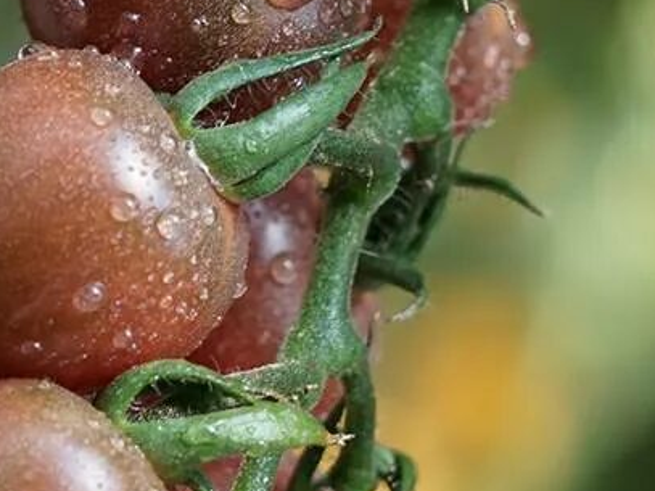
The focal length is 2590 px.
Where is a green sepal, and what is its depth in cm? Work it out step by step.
Pixel: (277, 136)
Endpoints: (213, 179), (366, 73)
Size in the image = sqrt((366 - 213)**2 + (179 - 73)**2) = 186 px
True size ~ 1.6 cm
Depth = focal length * true size / size in the image = 2590 * 1.6 / 186 = 22.3 cm
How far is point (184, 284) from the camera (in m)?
0.215
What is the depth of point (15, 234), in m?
0.213
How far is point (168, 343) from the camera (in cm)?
21.7
